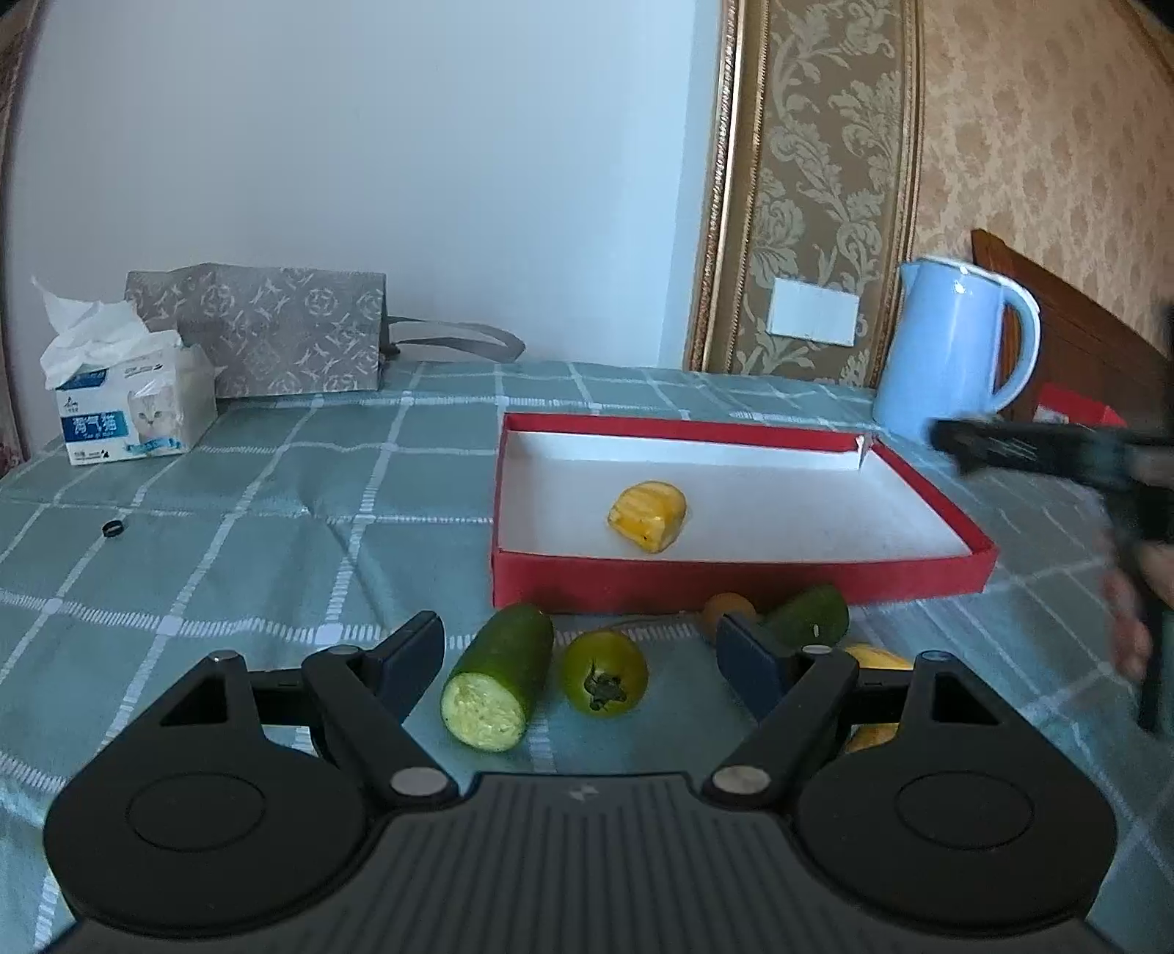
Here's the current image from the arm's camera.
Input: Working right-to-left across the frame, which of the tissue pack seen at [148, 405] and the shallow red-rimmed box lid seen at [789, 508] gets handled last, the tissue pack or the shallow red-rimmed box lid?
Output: The tissue pack.
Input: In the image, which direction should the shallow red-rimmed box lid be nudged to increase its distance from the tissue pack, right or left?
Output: Right.
